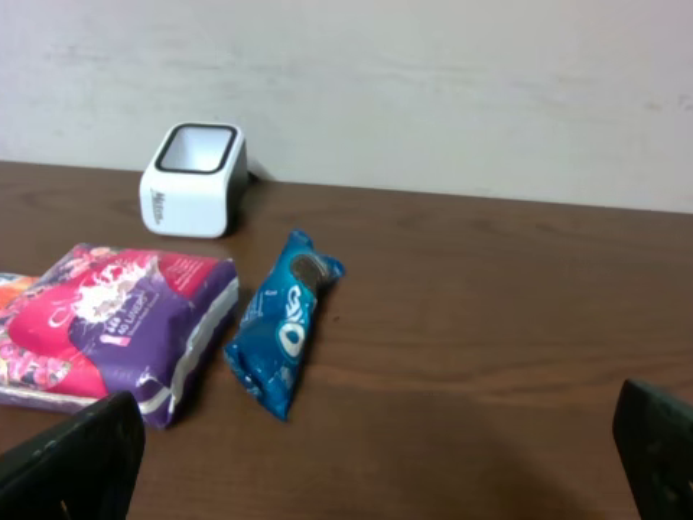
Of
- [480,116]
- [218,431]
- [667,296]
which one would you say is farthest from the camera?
[480,116]

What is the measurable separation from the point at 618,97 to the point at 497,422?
0.416 meters

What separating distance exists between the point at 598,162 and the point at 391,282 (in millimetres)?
323

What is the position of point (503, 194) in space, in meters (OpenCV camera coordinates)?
(0.201, -0.084, 0.588)

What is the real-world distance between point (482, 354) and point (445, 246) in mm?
162

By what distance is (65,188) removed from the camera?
1.899 ft

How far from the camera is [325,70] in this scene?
0.537m

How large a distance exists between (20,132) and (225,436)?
563mm

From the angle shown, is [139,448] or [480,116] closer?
[139,448]

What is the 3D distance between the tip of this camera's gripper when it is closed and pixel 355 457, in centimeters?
19.6

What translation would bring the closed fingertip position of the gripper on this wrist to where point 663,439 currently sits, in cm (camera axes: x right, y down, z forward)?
(5.0, -0.3, -1.7)

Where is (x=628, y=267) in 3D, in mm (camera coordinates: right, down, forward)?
(286, 8, 457)

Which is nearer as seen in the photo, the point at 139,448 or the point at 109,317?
the point at 139,448

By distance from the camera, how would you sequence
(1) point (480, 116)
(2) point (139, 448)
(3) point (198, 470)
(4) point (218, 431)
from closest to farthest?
(2) point (139, 448), (3) point (198, 470), (4) point (218, 431), (1) point (480, 116)

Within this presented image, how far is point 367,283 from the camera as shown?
1.391 ft

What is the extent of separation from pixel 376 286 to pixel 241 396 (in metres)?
0.158

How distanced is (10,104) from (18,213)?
0.596 feet

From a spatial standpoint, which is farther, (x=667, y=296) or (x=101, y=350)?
(x=667, y=296)

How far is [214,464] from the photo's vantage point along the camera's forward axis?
0.270 metres

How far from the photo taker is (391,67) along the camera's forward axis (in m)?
0.526

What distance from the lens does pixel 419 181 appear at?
59.4cm

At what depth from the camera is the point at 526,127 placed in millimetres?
542

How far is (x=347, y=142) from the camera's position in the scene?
1.898 ft

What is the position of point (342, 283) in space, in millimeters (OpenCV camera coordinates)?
(-2, 21, 423)

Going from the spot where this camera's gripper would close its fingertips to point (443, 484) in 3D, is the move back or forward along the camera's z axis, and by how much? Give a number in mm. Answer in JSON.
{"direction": "forward", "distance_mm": 164}

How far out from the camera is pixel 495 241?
0.494 m

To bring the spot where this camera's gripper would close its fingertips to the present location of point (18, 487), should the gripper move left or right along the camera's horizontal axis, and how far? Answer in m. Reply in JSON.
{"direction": "left", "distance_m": 0.049}
